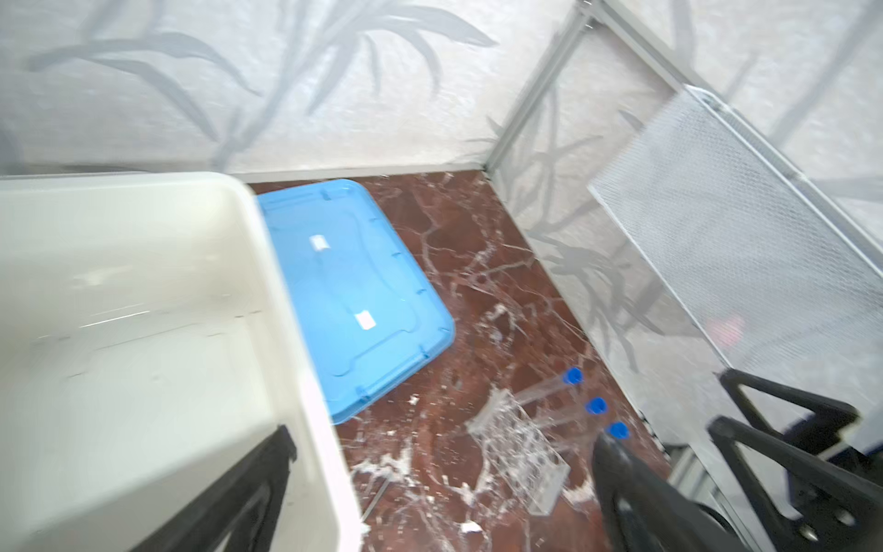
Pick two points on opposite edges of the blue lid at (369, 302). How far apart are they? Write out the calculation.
Physical size ≈ 34.4 cm
Opposite edges: (328, 181), (397, 384)
Size in pixels = sqrt((397 - 328)^2 + (384 - 181)^2) = 214 px
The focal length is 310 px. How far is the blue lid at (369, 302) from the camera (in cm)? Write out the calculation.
Depth = focal length * physical size / size in pixels = 310 * 34.4 / 214 = 49.8 cm
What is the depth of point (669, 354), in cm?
60.4
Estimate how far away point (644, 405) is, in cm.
66.0
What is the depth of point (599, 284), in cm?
68.9
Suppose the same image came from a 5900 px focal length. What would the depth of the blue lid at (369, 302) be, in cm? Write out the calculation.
Depth = focal length * physical size / size in pixels = 5900 * 34.4 / 214 = 948.4 cm
